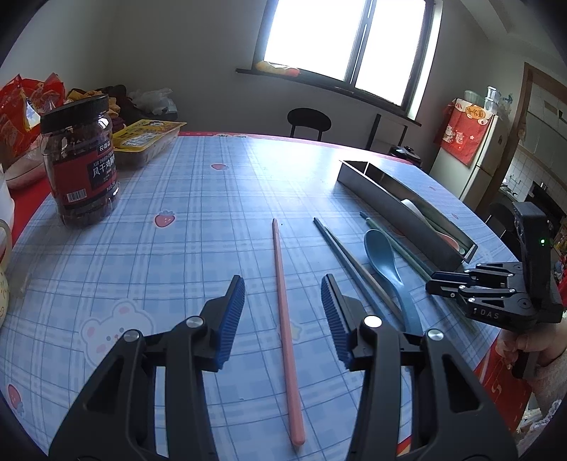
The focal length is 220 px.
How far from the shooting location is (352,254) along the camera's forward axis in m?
0.232

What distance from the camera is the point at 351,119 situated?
1.339 meters

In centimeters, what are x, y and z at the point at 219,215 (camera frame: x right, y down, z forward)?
(-7.4, -1.4, 24.5)

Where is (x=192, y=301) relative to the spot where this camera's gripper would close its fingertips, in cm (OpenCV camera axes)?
(-7.1, 2.4, 2.3)

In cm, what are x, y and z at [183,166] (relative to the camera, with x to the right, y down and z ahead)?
(-16.7, -10.1, 32.6)

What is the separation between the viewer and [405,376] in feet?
0.430

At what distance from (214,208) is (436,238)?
296 millimetres

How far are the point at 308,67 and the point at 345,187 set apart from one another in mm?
1251

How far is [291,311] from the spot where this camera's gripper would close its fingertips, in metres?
0.051

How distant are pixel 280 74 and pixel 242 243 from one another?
3.901ft

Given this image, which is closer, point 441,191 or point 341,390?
point 341,390

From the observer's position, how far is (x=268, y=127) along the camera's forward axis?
121.3cm

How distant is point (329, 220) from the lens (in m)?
0.285

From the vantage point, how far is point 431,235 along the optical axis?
0.830ft

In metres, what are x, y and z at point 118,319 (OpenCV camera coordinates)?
(-0.126, 0.070, 0.120)

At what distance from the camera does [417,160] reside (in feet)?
4.112

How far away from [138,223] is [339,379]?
244 millimetres

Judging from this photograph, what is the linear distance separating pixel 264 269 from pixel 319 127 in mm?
1117

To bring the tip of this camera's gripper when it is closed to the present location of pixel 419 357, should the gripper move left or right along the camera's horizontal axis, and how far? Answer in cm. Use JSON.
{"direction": "right", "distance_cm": 4.8}

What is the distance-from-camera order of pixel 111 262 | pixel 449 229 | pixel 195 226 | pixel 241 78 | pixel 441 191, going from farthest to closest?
pixel 241 78 > pixel 441 191 > pixel 449 229 > pixel 195 226 > pixel 111 262

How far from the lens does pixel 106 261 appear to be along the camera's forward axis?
15.5cm

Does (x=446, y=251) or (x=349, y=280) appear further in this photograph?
(x=446, y=251)

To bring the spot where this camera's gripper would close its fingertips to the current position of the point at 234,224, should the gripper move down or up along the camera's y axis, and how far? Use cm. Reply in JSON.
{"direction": "up", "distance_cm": 3.8}

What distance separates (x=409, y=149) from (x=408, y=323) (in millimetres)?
1534

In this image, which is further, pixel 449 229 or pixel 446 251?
pixel 449 229

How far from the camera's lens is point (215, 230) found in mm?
225

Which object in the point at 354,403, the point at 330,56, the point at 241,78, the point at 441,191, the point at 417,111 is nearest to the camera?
the point at 354,403
